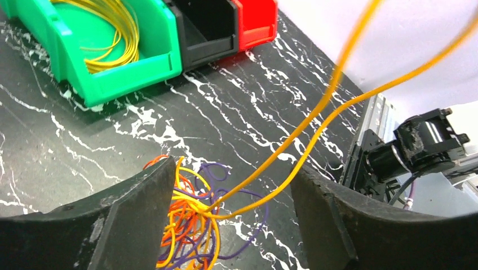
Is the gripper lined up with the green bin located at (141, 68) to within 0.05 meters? No
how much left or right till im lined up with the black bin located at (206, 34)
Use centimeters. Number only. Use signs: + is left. 4.5
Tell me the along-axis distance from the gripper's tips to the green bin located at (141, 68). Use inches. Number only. 5.7
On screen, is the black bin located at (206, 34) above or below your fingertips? Above
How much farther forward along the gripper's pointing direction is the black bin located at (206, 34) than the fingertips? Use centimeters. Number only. 30.3
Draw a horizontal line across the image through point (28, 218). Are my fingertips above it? Yes
